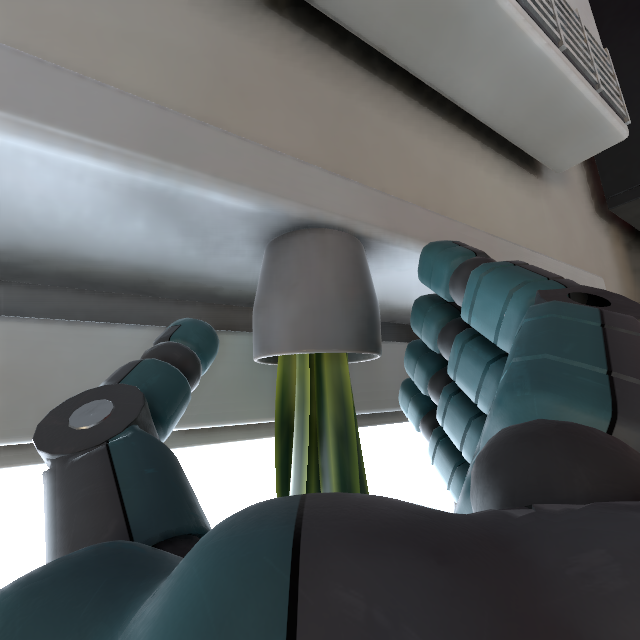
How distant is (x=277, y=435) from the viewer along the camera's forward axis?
0.577 feet

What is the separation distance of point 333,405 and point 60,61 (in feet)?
0.710

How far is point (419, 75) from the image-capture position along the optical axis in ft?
0.910

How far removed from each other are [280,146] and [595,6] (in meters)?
0.763

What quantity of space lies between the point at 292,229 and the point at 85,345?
154mm

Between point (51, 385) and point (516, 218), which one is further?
point (516, 218)

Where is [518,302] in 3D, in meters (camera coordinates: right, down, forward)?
(0.062, -0.005, 0.096)

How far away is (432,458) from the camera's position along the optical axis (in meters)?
0.159

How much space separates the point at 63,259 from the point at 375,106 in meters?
0.272

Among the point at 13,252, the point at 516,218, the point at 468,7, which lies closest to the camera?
the point at 13,252

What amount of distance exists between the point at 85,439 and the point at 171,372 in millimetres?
39

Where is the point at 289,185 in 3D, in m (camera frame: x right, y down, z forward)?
(-0.015, -0.066, 0.150)

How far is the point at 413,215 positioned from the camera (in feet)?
0.642

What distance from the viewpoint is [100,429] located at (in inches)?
3.84

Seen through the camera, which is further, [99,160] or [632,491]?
[99,160]

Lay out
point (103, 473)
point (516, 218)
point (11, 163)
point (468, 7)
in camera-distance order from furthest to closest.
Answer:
1. point (516, 218)
2. point (468, 7)
3. point (11, 163)
4. point (103, 473)

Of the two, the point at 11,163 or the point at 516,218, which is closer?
the point at 11,163

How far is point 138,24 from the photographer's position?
17.6 cm

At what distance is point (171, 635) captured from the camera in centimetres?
2.3

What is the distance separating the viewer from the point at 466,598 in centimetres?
2.4

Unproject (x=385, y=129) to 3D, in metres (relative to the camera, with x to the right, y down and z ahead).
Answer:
(0.059, -0.170, 0.275)

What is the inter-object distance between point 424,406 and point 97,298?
10.49 inches

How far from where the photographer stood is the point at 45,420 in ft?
0.331
